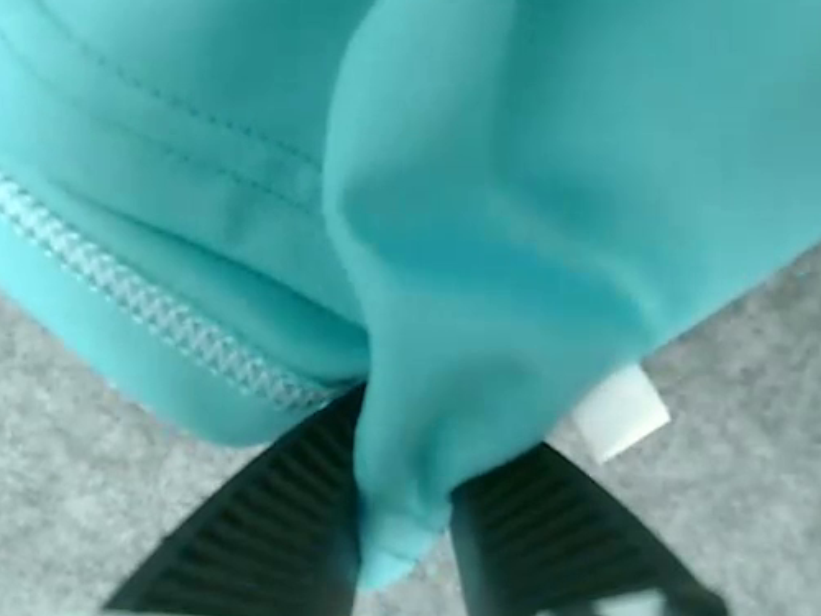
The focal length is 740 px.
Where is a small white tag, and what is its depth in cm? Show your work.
Pixel: (619, 413)
Endpoints: (581, 436), (656, 388)
Span in the image = √((656 - 581)² + (436 - 388)²) = 89 px
Physical span ≈ 1.5 cm
Distance from the camera = focal length × physical span / span in the image = 740 × 1.5 / 89 = 12.5 cm
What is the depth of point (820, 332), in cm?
12.1
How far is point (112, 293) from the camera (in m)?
0.12
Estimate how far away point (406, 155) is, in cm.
10.7
